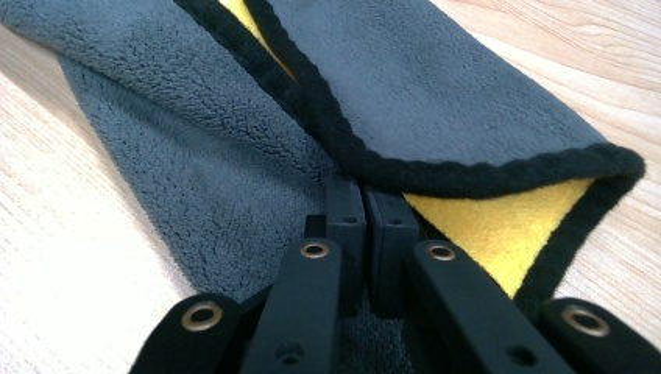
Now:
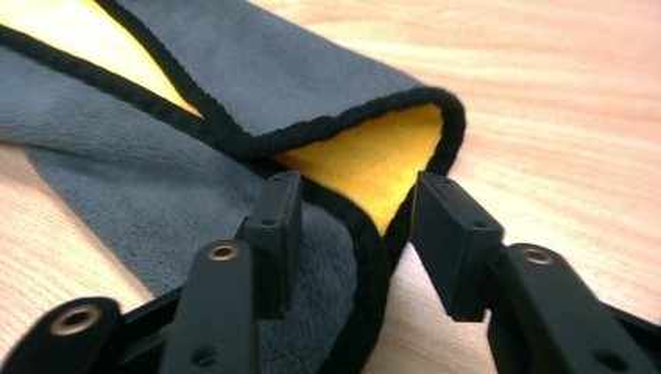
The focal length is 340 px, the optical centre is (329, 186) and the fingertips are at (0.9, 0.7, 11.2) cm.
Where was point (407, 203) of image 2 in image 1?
[535, 270]
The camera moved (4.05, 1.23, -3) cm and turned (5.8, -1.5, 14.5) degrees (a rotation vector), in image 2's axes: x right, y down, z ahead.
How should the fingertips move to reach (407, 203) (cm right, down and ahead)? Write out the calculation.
Match in image 1: (535, 270)
Lens distortion: small
Without the rotation = (535, 270) rotated by (-5.8, 1.5, -14.5) degrees = (572, 251)
Shift in x = 572 − 407 = 165 px
Pixels from centre = 572 − 329 = 243 px
Depth = (focal length × move right − pixels from centre × move ahead) ÷ shift = (340 × 4.05 − 243 × (-3)) ÷ 165 = (1377 − (-729)) ÷ 165 = 2106 ÷ 165 = 12.8 cm
Right of the camera = (x − centre x) × depth ÷ focal length = (407 − 329) × 12.8 ÷ 340 = 2.9 cm
Down from the camera = (y − centre y) × depth ÷ focal length = (203 − 186) × 12.8 ÷ 340 = 0.6 cm
From the fingertips = (right, down, depth) − fingertips = (2.9, 0.6, 12.8) − (0.9, 0.7, 11.2) = (2.0, -0.1, 1.6) cm
Would the fingertips close on that exact spot? maybe
